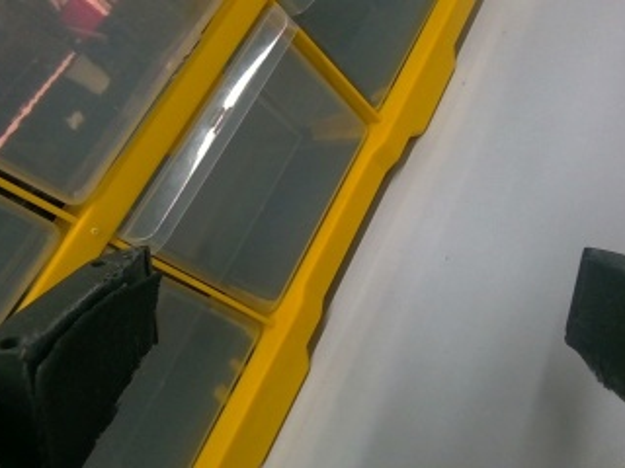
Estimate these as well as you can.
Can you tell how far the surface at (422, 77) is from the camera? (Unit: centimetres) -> 23.3 cm
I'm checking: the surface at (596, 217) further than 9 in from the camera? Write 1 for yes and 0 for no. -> 0
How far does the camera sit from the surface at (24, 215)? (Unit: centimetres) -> 14.3 cm
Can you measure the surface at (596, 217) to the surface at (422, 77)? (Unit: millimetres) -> 124 mm
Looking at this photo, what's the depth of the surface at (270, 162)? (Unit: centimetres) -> 19.6 cm
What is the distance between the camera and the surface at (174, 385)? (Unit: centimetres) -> 18.1 cm
